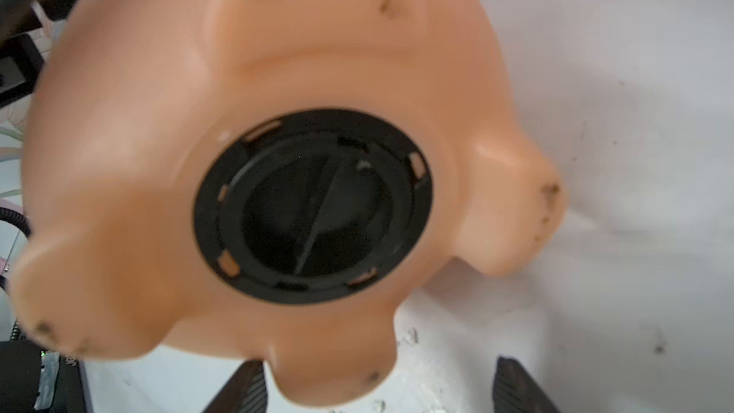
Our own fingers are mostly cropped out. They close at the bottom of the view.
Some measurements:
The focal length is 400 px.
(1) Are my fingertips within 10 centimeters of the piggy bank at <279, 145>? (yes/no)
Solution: yes
